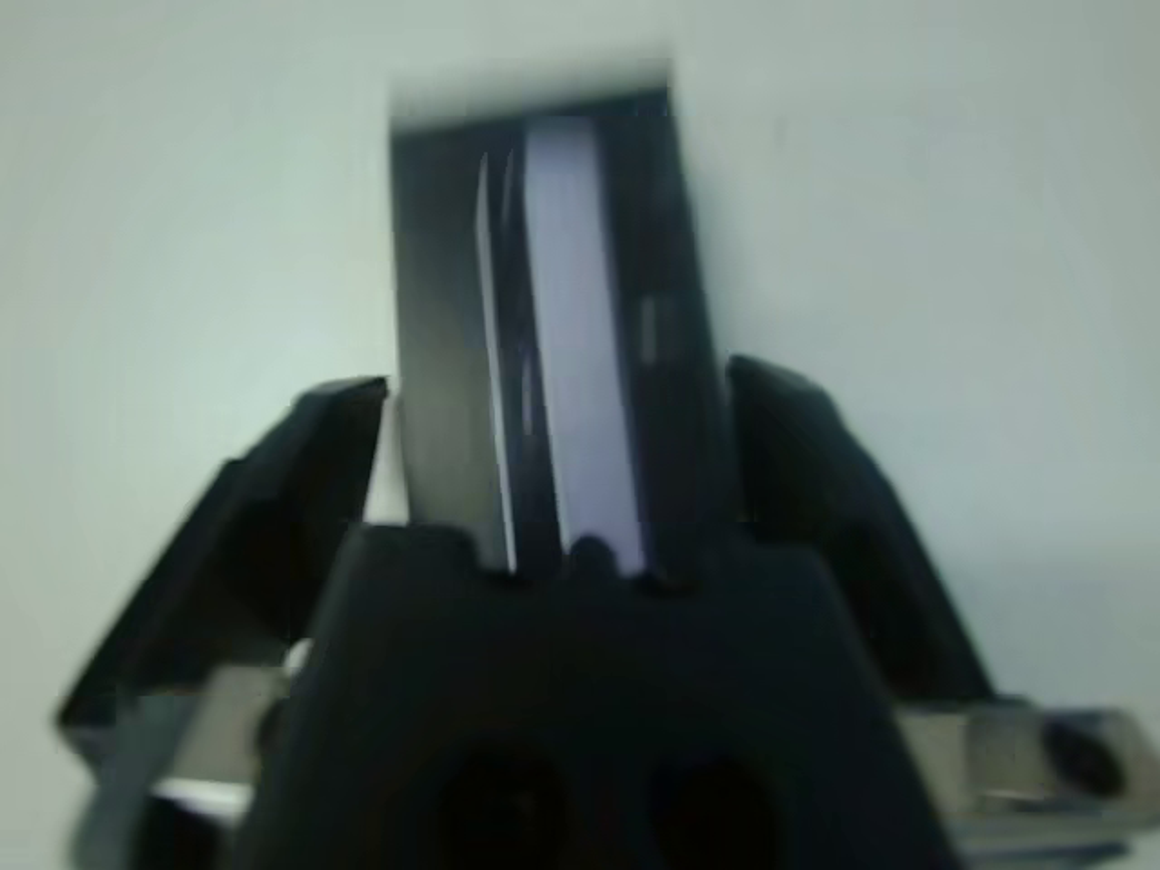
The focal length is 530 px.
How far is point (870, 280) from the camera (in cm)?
12.1
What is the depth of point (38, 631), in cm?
13.3
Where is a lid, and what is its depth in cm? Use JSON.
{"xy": [580, 327], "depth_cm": 10.1}
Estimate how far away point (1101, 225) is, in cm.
11.7
